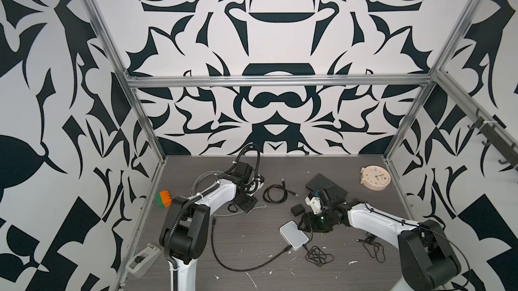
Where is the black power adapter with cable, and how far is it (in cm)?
(314, 254), 90.2 cm
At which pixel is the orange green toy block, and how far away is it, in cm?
(164, 199), 104.0 cm
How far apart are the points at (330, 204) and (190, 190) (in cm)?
64.0
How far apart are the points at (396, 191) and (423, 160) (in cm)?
18.5
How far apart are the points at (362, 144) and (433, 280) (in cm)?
89.3
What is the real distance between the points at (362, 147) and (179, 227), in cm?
104.3
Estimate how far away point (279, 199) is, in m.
1.07
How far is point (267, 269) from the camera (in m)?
0.87
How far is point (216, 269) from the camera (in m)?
0.88
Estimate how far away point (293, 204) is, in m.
1.05
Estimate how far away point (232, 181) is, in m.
0.72
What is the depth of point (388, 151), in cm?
125.7
